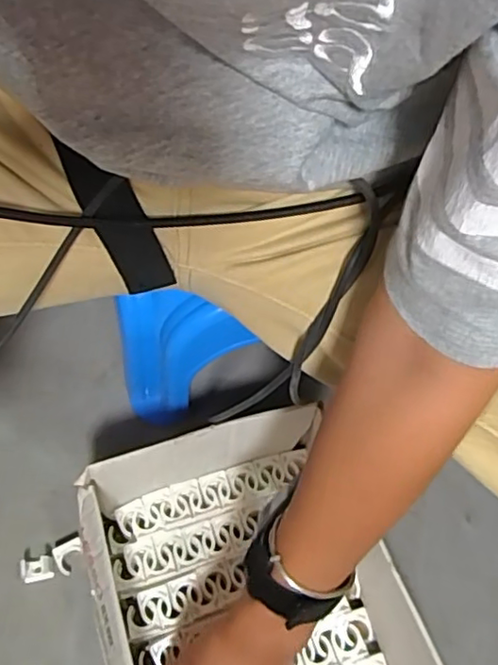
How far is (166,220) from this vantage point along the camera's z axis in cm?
34.4

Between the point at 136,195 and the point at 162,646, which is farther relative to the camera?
the point at 162,646

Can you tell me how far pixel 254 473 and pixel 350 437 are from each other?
26.8cm

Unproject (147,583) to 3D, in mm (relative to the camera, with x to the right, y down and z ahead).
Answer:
(-86, 211, 502)

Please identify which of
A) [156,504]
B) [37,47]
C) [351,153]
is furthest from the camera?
[156,504]

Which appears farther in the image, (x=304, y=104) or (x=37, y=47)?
(x=304, y=104)

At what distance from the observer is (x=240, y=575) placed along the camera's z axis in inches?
20.08

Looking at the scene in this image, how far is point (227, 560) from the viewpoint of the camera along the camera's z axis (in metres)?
0.515

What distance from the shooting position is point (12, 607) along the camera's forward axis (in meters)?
0.519

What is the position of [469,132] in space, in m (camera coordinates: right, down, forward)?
(0.071, -0.065, 0.196)

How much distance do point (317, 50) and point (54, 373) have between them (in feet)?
1.586

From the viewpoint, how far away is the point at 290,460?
559 mm

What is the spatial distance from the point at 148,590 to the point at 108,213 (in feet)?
1.070

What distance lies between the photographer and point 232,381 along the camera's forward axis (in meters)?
0.639

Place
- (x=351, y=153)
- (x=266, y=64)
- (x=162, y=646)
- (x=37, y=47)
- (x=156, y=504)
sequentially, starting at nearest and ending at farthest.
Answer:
(x=37, y=47) < (x=266, y=64) < (x=351, y=153) < (x=162, y=646) < (x=156, y=504)

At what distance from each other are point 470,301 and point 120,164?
155 millimetres

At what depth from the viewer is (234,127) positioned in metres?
0.260

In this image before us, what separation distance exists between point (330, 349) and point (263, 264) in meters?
0.066

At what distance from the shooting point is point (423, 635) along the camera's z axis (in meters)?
0.425

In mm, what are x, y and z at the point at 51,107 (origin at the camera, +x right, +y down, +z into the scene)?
(-79, -89, 233)

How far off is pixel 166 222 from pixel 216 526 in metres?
0.301

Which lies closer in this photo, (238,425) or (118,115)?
(118,115)

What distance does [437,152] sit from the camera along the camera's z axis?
0.229 meters
